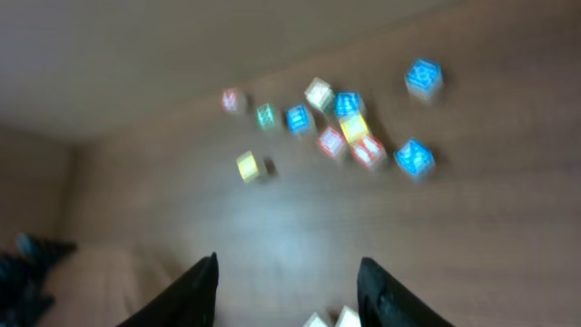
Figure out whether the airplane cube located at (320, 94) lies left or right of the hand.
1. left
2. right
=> 2
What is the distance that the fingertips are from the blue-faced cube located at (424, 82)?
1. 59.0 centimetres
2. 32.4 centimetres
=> 2
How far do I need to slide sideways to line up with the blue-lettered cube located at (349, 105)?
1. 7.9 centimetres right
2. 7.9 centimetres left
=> 1
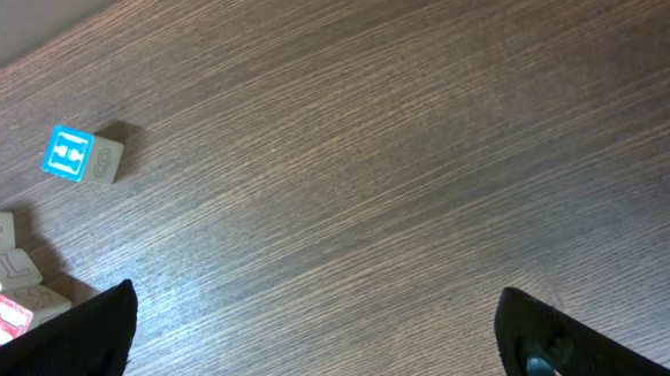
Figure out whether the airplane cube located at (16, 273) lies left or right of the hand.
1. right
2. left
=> 2
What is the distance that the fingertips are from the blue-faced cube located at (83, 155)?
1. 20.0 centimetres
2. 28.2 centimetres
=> 1
